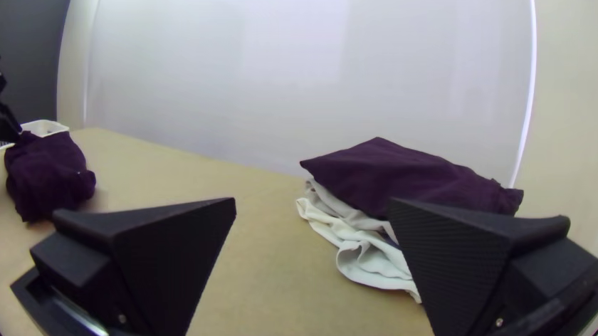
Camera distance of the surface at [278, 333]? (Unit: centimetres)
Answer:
about 18.8 cm
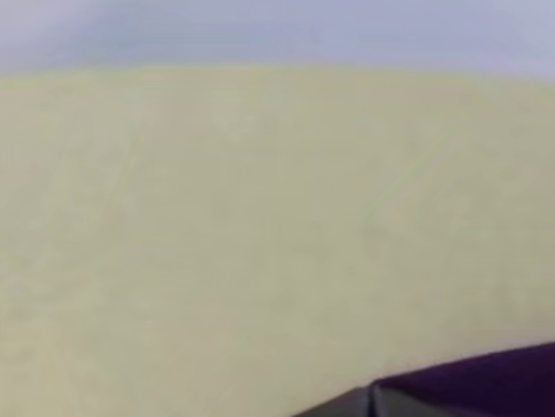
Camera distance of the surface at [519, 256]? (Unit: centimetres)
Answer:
about 27.3 cm
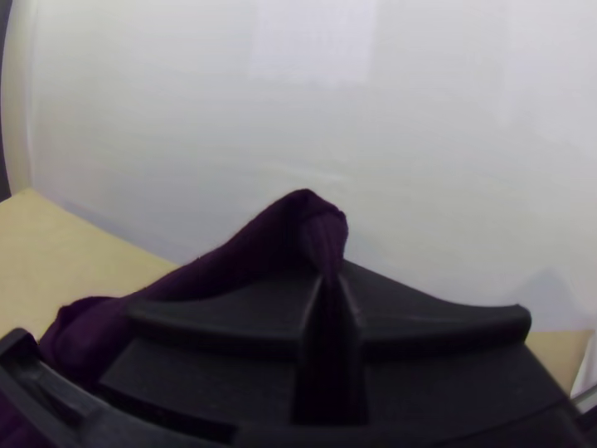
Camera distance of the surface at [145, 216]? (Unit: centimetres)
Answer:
about 48.1 cm
